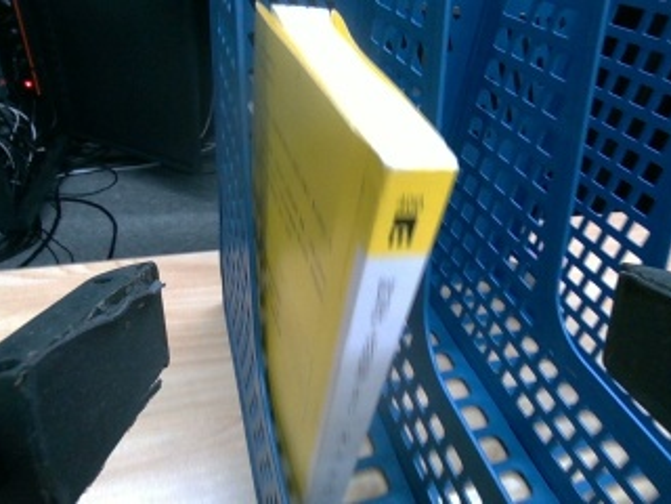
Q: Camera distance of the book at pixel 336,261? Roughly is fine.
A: 11 centimeters
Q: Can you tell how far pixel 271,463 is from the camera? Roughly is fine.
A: 18 centimeters
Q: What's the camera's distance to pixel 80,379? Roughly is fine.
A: 7 centimeters
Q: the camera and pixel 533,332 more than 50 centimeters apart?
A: no
